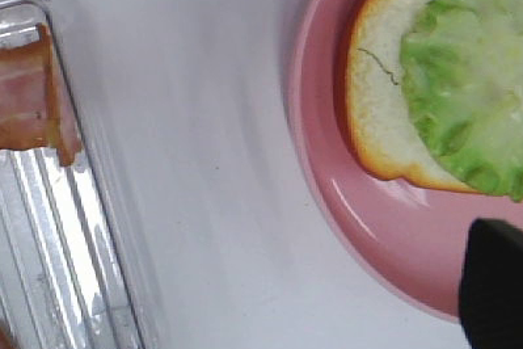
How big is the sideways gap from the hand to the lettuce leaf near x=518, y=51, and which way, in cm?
Right by 14.0 cm
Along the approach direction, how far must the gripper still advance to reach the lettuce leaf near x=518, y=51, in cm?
18.1 cm
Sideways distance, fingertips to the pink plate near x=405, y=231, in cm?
Right by 9.4 cm
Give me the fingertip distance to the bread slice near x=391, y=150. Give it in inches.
7.5 in
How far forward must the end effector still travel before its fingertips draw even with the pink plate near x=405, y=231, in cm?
16.9 cm
